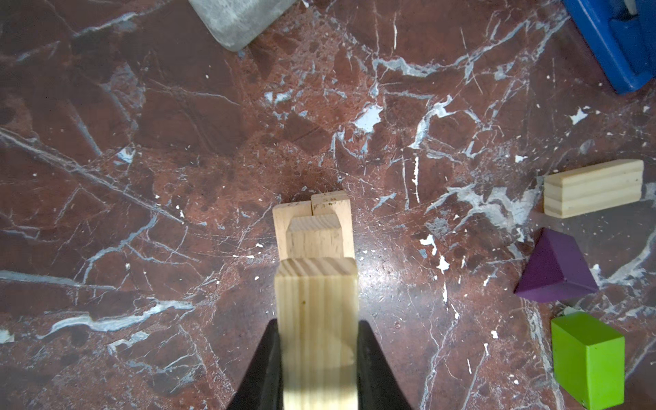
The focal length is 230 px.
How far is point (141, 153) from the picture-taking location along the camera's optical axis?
0.16 metres

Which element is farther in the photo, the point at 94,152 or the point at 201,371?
the point at 201,371

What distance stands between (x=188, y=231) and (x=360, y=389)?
0.526 ft

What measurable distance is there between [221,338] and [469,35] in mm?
286

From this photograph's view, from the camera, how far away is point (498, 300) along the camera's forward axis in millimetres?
198

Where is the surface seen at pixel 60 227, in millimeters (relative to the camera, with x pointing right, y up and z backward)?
(-197, -16, -170)

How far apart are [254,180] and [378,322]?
14.9 centimetres

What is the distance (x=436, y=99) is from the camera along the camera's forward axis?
16.4cm

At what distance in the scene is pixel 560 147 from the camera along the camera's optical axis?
0.574 feet

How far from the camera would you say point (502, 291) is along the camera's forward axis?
19.6 cm

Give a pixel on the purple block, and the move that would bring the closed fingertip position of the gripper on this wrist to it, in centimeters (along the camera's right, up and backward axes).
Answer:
(554, 270), offset (17.1, 0.5, -7.8)

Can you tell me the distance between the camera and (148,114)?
158mm

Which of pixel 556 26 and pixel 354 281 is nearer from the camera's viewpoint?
pixel 354 281

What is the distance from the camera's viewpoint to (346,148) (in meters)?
0.17

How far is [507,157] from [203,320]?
0.882ft

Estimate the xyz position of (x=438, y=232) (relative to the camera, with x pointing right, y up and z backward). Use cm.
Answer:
(8.9, -2.1, -18.3)

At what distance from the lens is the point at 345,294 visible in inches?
3.10

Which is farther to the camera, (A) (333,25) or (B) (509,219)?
(B) (509,219)
